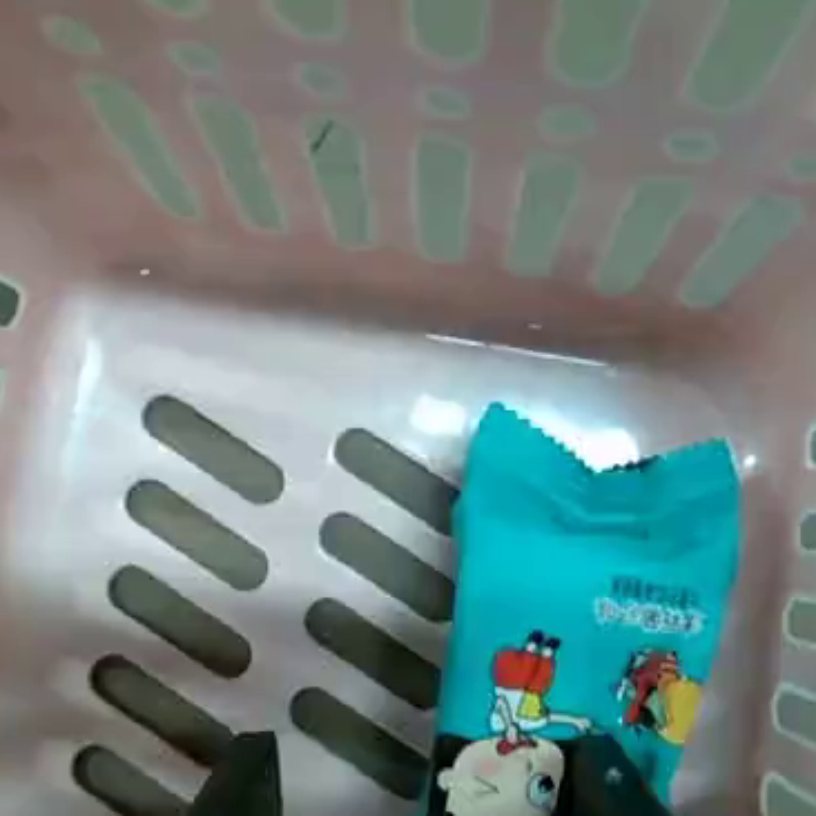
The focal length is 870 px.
Relative to the jaws and in their own frame, the small teal snack packet at (596, 571) is 28 millimetres to the right, 36 millimetres up and 3 millimetres back.
